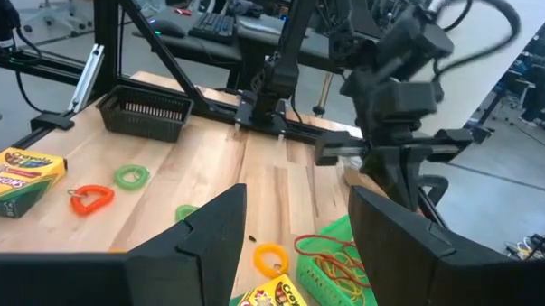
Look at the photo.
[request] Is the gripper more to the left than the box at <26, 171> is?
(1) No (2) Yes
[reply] 1
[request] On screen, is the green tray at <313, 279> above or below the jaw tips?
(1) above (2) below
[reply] 2
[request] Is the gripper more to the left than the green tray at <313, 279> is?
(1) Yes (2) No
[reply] 1
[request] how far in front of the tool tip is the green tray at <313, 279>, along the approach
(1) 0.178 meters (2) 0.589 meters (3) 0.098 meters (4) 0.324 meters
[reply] 1
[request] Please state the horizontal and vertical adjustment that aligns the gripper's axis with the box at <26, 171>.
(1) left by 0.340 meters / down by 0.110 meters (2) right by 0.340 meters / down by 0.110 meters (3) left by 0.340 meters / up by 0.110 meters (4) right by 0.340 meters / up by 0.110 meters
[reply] 1
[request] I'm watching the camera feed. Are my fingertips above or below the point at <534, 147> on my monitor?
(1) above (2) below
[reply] 2
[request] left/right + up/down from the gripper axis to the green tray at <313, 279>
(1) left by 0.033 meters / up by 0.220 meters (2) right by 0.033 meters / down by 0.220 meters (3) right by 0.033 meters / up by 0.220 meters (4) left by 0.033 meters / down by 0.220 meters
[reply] 2
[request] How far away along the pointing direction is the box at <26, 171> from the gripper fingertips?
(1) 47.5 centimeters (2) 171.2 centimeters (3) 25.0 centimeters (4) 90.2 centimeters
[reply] 3
